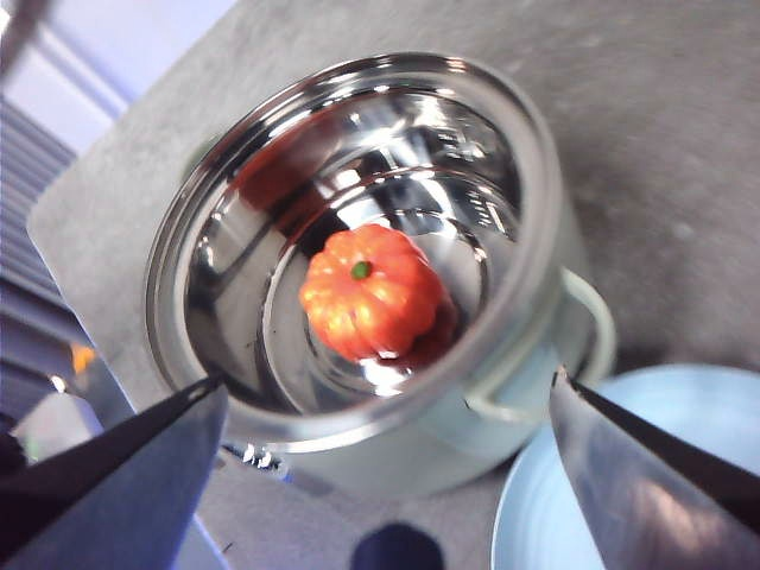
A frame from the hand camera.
From the camera's viewpoint, the closer of the shiny pot at x=273, y=182 and the orange pumpkin at x=368, y=291 is the orange pumpkin.
The breadth of the shiny pot at x=273, y=182 is about 228 mm.
The distance from the plate at x=548, y=513 to the shiny pot at x=273, y=182 is 266 mm.
